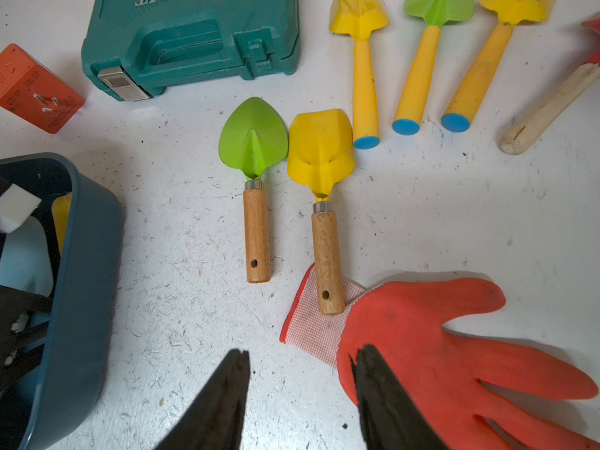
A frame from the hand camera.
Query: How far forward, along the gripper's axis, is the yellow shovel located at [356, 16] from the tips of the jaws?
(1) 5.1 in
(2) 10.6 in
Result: (2)
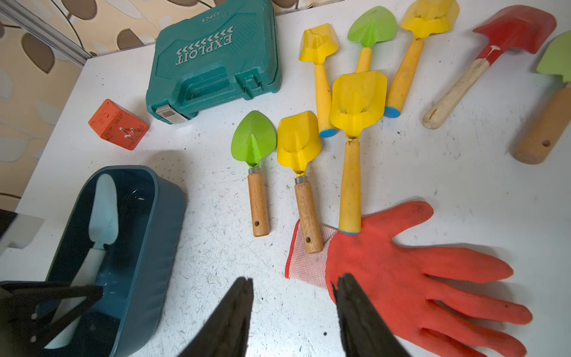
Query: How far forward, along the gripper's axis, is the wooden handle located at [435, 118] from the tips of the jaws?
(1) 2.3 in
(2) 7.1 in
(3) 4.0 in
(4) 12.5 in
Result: (2)
